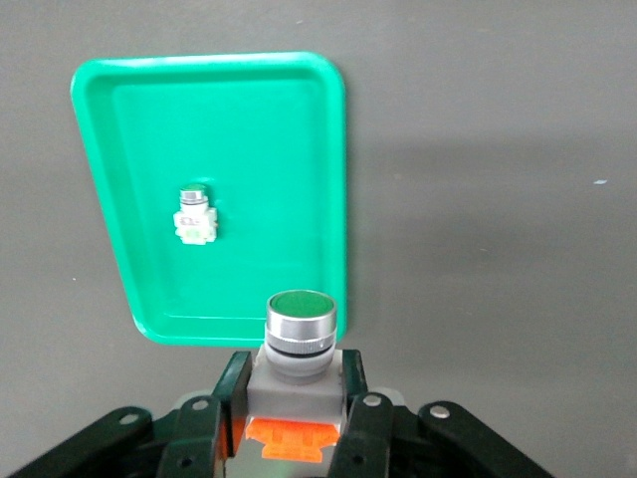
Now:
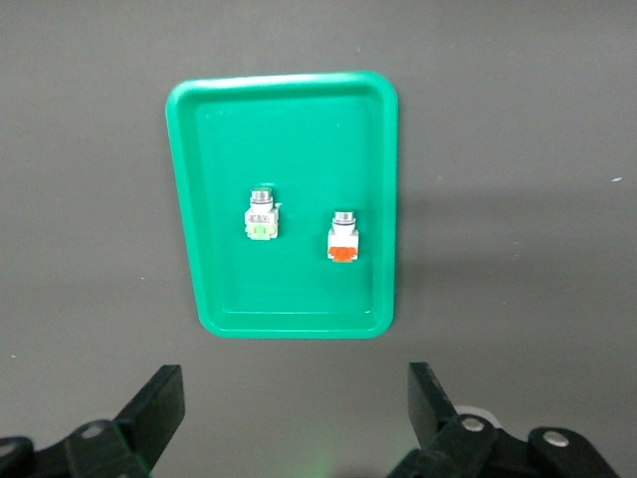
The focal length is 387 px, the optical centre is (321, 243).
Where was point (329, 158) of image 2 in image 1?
[271, 152]
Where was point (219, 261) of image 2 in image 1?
[155, 263]
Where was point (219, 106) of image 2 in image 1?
[139, 88]
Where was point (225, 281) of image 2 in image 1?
[163, 284]
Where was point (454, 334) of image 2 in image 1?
[414, 342]
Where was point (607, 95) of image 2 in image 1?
[595, 82]
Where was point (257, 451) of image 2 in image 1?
hidden
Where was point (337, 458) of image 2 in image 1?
hidden
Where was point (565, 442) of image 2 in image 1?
on the gripper
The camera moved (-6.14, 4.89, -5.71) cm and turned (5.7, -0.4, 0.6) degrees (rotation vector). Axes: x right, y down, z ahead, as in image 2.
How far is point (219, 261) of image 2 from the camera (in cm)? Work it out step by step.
In image 1: (155, 263)
Lens distortion: small
Corrected for the turn = (155, 263) rotated by (-5.7, 0.4, -0.6) degrees = (157, 304)
Shift in x = 157 - 219 = -62 px
Pixels from centre = 157 - 321 = -164 px
Depth = (focal length * move right - pixels from centre * move ahead) / shift = (387 * (-6.14) - (-164) * (-5.71)) / (-62) = (-2376.18 - 936.44) / (-62) = -3312.62 / (-62) = 53.4 cm
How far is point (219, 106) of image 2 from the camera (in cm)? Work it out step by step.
In image 1: (139, 88)
Lens distortion: small
Corrected for the turn = (139, 88) rotated by (-5.7, 0.4, -0.6) degrees = (147, 133)
Shift in x = 147 - 219 = -72 px
Pixels from centre = 147 - 321 = -174 px
Depth = (focal length * move right - pixels from centre * move ahead) / shift = (387 * (-6.14) - (-174) * (-5.71)) / (-72) = (-2376.18 - 993.54) / (-72) = -3369.72 / (-72) = 46.8 cm
